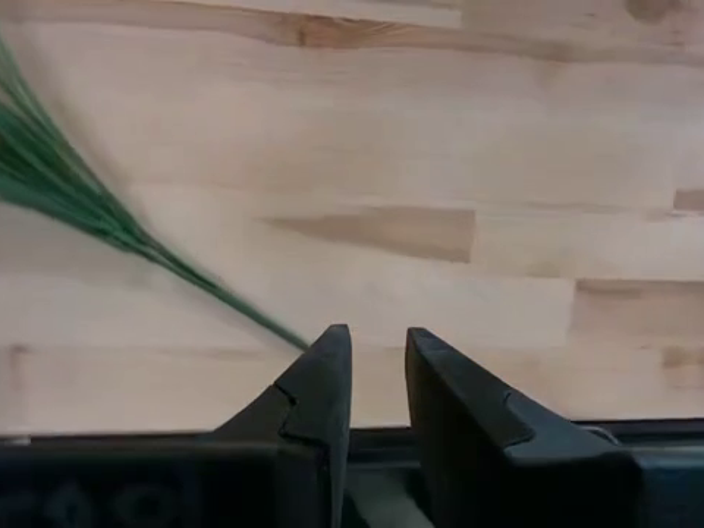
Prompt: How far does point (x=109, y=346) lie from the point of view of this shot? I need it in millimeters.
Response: Approximately 256 millimeters.

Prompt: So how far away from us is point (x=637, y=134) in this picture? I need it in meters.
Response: Approximately 0.278 meters.

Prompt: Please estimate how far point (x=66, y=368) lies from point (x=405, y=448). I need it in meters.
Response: Approximately 0.204 meters.

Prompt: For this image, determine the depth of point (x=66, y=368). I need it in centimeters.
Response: Approximately 25.5 centimeters.

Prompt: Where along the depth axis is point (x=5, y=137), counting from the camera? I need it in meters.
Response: Approximately 0.221 meters.

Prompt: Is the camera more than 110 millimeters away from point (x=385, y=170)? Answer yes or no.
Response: Yes.

